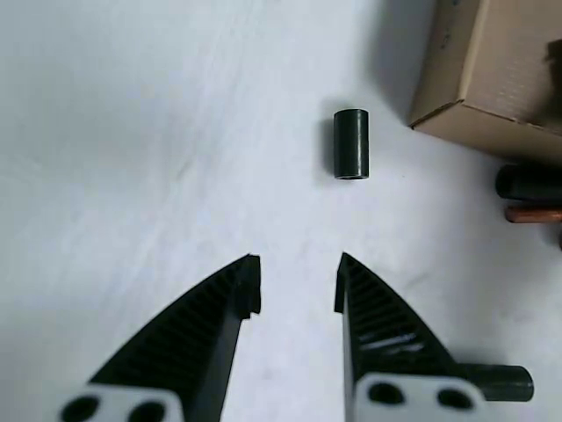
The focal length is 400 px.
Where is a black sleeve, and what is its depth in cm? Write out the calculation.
Position in the image: (352, 143)
Edge pixels: (351, 109), (351, 178)
Apparent span = 178 − 109 = 69 px
True span ≈ 3.7 cm
Depth = focal length × true span ÷ apparent span = 400 × 3.7 ÷ 69 = 21.4 cm
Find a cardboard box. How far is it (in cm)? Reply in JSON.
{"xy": [491, 79], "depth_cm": 24.7}
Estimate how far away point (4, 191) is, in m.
0.209
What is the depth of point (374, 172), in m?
0.231
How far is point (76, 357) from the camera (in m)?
0.206
